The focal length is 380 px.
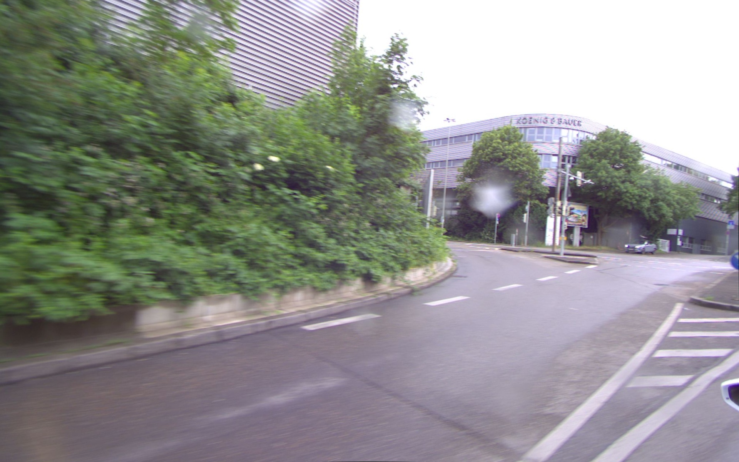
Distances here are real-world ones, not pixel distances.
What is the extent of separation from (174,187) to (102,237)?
1646 millimetres

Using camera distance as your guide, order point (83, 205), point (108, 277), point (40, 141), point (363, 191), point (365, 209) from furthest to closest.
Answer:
1. point (363, 191)
2. point (365, 209)
3. point (40, 141)
4. point (83, 205)
5. point (108, 277)

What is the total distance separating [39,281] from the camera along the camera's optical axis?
153 inches

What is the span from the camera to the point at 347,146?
10686 millimetres

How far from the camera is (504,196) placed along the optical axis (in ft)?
154

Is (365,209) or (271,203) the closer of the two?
(271,203)

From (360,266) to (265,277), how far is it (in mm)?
2386

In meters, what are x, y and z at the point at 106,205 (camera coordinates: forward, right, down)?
(5.74, -4.03, -0.42)

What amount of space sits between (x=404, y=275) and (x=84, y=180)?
23.3 feet

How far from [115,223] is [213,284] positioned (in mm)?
1672

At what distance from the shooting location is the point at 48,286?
396cm

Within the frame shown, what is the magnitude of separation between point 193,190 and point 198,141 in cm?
111

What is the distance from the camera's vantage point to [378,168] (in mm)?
12166

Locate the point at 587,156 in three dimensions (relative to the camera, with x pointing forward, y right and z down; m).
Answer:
(46.78, 26.63, -9.20)

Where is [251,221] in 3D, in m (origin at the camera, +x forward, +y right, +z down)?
(6.55, -2.09, -0.20)

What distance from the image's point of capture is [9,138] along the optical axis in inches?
198

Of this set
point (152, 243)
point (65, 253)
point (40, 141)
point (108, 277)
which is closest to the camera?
point (65, 253)

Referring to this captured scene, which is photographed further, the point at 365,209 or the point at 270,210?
the point at 365,209

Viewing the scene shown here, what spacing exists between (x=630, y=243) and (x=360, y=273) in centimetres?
4738

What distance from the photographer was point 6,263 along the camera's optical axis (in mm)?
3916

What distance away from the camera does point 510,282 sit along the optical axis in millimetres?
10608

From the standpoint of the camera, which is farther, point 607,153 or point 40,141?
point 607,153

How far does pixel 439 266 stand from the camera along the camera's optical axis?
13276 mm
